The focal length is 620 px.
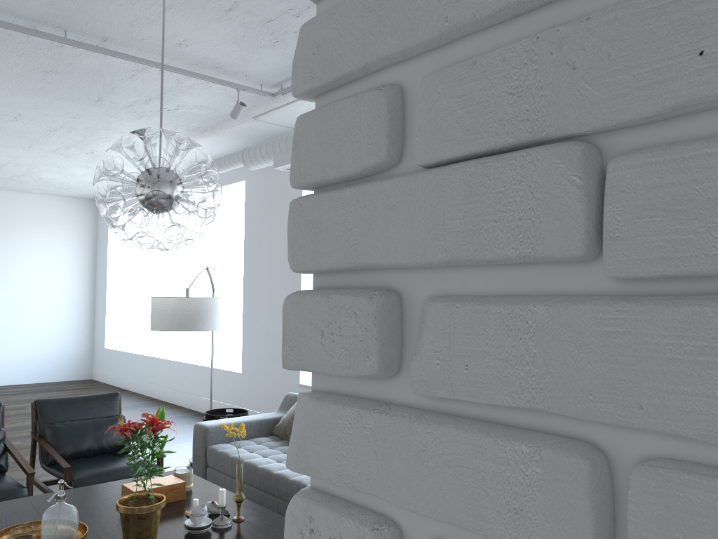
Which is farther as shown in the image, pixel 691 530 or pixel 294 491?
pixel 294 491

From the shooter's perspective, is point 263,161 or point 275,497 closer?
point 275,497

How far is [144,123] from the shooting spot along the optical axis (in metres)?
6.31

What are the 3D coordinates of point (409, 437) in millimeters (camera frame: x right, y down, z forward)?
(32, 107, 396)

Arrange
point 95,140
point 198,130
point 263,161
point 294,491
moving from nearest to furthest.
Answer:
point 294,491, point 263,161, point 198,130, point 95,140

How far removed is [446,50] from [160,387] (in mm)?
9188

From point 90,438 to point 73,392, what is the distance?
553 cm

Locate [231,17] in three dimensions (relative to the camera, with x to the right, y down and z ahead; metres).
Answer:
(-0.80, -1.58, 3.91)

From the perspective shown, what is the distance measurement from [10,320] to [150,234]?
9.11 meters

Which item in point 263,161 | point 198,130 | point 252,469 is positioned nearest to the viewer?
point 252,469

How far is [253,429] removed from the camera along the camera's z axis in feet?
15.6

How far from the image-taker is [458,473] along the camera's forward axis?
0.36 metres

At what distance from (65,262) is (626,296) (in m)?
11.9

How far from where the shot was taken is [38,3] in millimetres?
3743

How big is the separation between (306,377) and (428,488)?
20.4 feet

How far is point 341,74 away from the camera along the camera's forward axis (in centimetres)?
47

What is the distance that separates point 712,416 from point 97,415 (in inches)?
205

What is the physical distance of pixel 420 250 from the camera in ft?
1.29

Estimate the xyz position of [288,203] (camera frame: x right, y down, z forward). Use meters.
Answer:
(-0.76, -0.71, 6.70)

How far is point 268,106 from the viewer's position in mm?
5699

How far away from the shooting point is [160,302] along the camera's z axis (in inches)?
145

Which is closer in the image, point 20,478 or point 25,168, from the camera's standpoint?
point 20,478

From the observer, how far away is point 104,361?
10.8m
